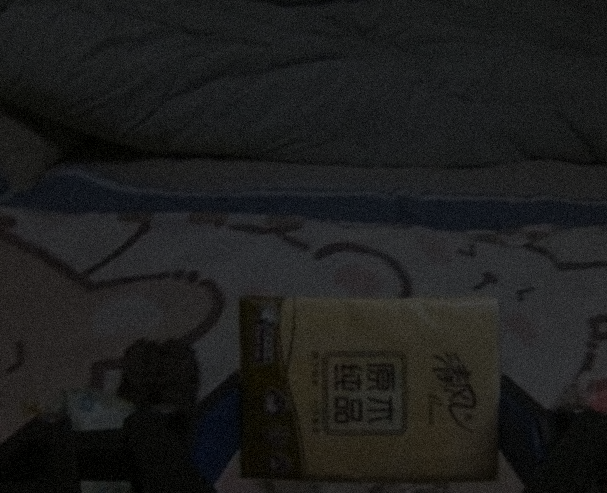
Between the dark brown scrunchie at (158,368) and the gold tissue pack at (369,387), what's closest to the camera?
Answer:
gold tissue pack
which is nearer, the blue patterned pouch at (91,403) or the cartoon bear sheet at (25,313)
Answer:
blue patterned pouch
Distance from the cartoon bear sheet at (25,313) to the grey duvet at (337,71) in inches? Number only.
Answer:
20.9
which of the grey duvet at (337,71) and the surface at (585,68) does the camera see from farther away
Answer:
surface at (585,68)
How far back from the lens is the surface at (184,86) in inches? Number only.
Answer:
26.0
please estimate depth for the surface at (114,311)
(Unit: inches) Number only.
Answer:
17.7
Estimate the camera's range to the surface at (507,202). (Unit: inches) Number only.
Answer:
26.1
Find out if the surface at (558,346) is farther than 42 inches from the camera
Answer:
Nope.
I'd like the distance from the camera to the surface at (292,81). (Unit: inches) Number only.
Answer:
27.7
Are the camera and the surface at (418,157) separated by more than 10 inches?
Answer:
Yep.
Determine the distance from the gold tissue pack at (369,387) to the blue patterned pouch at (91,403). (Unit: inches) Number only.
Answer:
10.6
